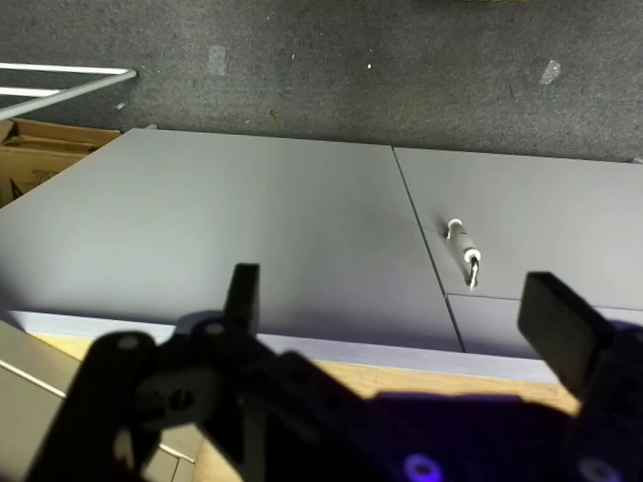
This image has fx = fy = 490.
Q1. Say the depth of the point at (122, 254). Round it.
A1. 54 cm

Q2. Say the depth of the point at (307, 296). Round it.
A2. 49 cm

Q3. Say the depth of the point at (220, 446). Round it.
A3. 11 cm

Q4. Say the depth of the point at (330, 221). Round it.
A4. 67 cm

